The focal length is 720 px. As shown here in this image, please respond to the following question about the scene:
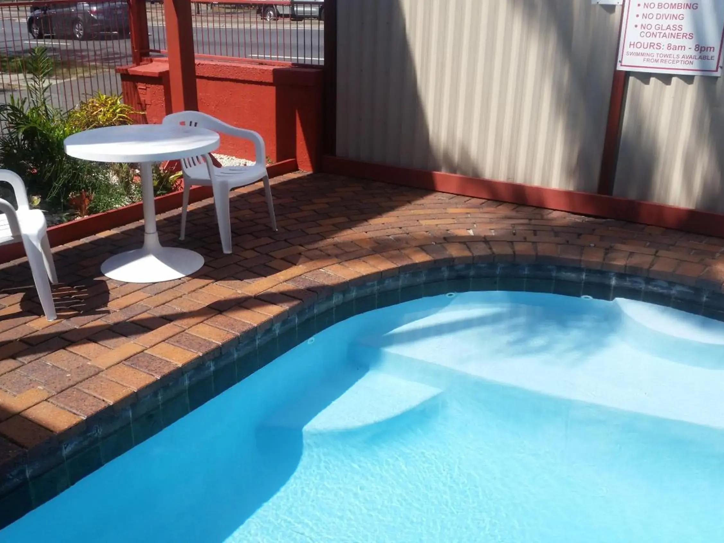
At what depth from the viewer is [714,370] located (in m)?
4.15

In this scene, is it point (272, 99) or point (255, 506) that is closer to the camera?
point (255, 506)

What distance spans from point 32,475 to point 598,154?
446 centimetres

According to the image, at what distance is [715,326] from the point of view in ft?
14.5

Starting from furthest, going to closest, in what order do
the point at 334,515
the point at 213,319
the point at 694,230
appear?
the point at 694,230 > the point at 213,319 > the point at 334,515

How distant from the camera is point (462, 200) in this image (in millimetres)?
5997

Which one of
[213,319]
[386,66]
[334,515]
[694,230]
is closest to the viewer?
[334,515]

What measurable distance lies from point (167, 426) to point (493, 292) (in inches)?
95.0

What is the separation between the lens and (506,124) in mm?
5813

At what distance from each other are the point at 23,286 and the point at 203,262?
1072 mm

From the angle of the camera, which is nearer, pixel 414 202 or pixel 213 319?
pixel 213 319

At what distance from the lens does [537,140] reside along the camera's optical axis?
18.8 feet

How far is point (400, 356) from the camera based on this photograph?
421 cm

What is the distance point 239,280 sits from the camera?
427 centimetres

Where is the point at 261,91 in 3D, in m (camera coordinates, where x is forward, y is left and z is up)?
(6.77, 0.95, 1.71)

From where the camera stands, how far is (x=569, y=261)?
4.75 m

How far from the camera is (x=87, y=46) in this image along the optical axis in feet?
21.7

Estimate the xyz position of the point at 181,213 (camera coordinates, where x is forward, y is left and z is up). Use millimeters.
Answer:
(5059, 1283, 416)

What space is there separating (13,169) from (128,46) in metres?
2.26

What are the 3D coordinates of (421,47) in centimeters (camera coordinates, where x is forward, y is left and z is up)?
(603, -49, 186)

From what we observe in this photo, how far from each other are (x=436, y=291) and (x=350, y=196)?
1.63 metres

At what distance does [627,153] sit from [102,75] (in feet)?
16.0

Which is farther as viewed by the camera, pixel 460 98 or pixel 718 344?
pixel 460 98
